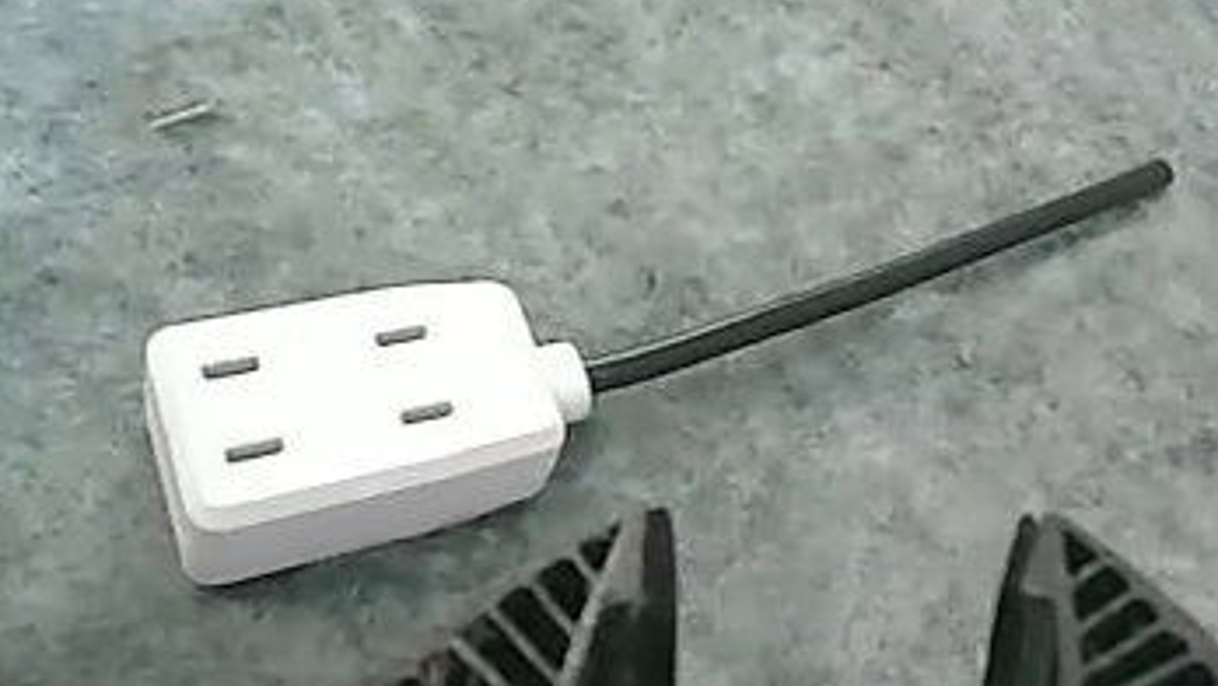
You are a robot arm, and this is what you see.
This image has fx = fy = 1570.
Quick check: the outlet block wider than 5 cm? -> No.
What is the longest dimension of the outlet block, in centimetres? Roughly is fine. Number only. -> 6
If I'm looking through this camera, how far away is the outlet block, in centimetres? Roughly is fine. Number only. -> 20
